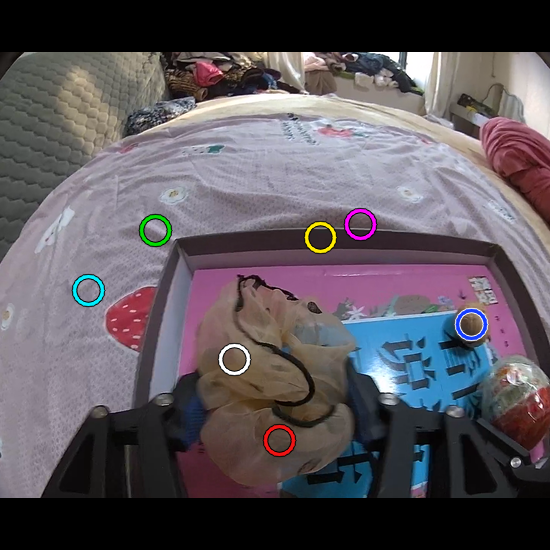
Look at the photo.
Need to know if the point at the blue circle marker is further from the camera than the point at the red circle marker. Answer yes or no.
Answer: yes
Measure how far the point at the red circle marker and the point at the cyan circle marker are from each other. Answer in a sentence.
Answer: The distance is about 20.0 centimetres.
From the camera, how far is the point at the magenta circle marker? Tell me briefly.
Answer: 19.4 centimetres or so.
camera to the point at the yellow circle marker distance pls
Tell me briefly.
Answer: Depth: 16.4 centimetres.
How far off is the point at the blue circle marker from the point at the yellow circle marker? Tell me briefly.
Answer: ~12.6 centimetres
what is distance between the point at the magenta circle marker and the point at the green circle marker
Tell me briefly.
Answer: Best guess: 19.0 centimetres.
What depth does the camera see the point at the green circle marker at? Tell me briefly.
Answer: Roughly 20.2 centimetres.
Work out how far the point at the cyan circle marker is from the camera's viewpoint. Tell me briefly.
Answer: 16.2 centimetres, roughly.
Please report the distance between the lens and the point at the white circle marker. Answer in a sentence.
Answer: It's 8.5 centimetres away.
